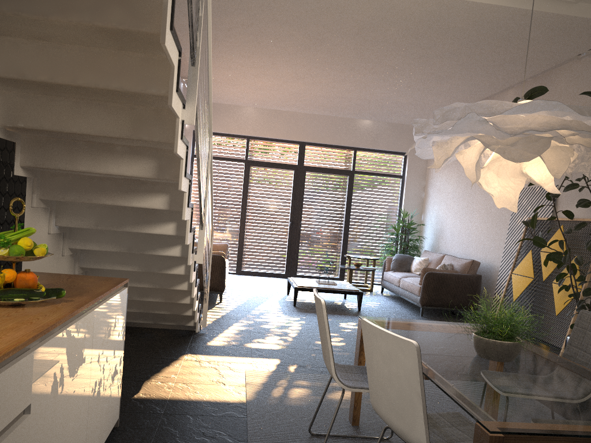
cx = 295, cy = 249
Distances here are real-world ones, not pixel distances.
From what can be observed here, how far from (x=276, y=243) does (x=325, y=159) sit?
208 cm

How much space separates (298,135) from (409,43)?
493 centimetres

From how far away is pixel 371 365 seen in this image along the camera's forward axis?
2213mm

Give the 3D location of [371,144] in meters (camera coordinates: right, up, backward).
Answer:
(1.60, 2.22, -10.81)

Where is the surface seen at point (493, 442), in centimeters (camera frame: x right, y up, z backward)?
(63, -61, -162)

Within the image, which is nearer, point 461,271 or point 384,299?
point 461,271

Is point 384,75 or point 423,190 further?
point 423,190

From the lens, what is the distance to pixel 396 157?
11.1 metres

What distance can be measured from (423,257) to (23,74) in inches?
324

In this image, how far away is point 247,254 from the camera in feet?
35.6

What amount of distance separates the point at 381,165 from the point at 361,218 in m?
1.22

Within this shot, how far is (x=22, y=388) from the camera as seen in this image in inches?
61.0

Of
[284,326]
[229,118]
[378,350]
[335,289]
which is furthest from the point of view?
[229,118]

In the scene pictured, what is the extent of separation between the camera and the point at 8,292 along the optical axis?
1976 millimetres

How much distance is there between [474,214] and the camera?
338 inches

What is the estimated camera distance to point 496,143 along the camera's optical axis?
7.30 feet

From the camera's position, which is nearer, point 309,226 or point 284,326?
point 284,326

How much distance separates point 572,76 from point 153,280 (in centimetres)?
555

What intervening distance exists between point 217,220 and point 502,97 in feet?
19.3

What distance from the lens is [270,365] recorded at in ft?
14.9

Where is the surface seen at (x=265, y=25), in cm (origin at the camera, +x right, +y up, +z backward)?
(-33, 250, -568)

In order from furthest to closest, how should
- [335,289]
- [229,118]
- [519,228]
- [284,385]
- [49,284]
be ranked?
1. [229,118]
2. [335,289]
3. [519,228]
4. [284,385]
5. [49,284]

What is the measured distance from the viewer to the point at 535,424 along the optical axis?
171cm
